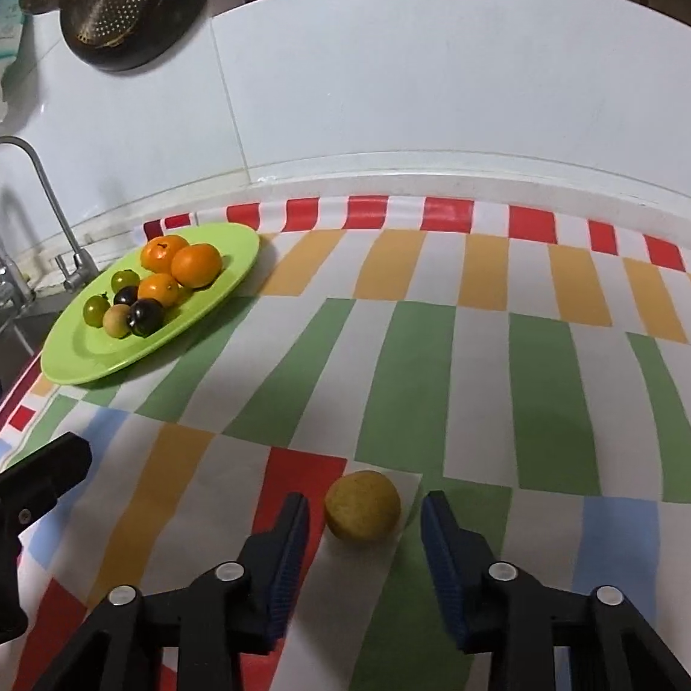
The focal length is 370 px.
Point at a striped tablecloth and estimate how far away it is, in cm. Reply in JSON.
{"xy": [480, 379], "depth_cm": 17.5}
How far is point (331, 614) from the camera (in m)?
0.114
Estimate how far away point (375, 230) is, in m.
0.297
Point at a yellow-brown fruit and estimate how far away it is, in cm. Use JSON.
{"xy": [362, 504], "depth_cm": 11.6}
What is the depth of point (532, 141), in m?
0.236
